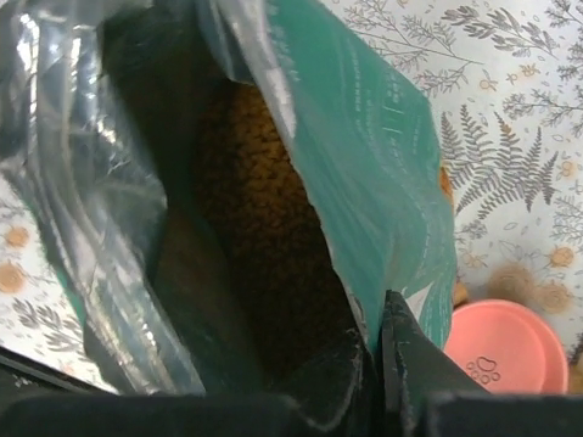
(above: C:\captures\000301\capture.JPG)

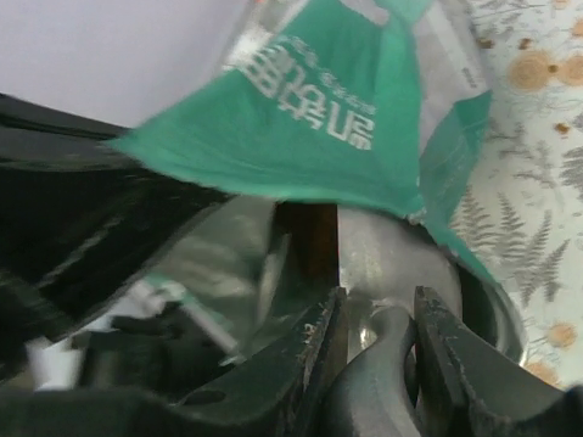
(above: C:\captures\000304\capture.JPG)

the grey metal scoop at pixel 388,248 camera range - 0.164 meters
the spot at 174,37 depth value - 0.731 meters
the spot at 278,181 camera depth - 0.179 meters
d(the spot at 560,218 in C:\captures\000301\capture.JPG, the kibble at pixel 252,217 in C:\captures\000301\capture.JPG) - 0.387 meters
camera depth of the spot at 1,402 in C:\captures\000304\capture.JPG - 0.037 meters
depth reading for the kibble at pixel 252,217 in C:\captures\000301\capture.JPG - 0.160 meters
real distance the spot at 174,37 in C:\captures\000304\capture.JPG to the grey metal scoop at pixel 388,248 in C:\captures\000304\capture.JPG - 0.644 meters
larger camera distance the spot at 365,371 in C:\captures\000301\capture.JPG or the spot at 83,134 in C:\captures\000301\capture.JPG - the spot at 83,134 in C:\captures\000301\capture.JPG
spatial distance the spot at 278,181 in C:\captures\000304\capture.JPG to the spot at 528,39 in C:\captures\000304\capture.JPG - 0.358 meters
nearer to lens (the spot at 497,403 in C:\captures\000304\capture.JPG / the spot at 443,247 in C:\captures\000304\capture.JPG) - the spot at 497,403 in C:\captures\000304\capture.JPG
